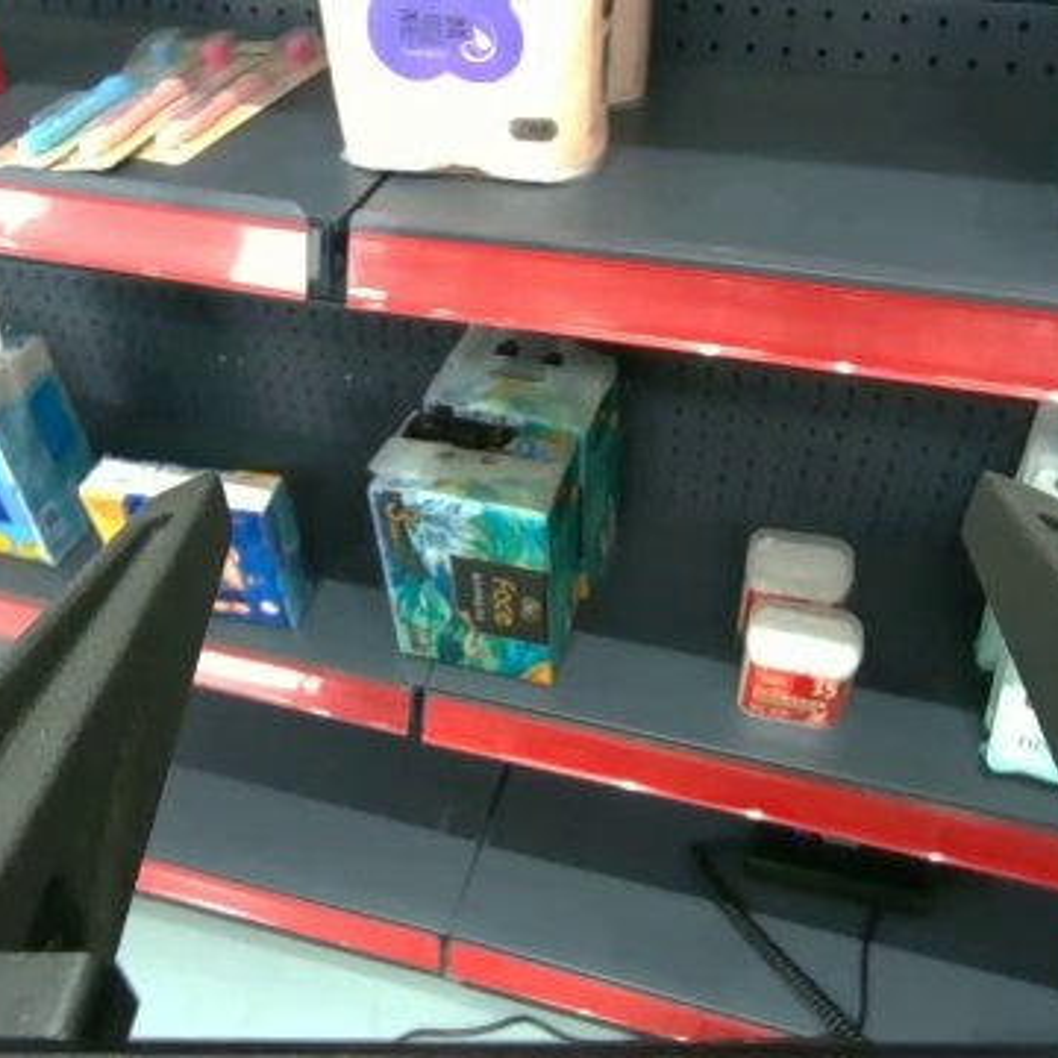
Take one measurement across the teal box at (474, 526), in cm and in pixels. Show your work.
Physical span ≈ 19.3 cm
Opposite edges: (474, 421), (474, 665)
Span in pixels = 665 - 421 = 244 px
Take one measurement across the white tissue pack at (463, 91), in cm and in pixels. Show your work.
Physical span ≈ 14.9 cm
Opposite edges: (336, 91), (606, 91)
Span in pixels = 606 - 336 = 270 px
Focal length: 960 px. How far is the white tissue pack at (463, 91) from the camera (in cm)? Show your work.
Distance from the camera = focal length * physical span / span in pixels = 960 * 14.9 / 270 = 53.0 cm
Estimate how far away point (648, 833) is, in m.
1.031
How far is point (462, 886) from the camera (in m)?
0.983
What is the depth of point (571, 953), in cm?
93.6
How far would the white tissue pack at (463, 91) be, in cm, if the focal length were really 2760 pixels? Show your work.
Distance from the camera = focal length * physical span / span in pixels = 2760 * 14.9 / 270 = 152.3 cm
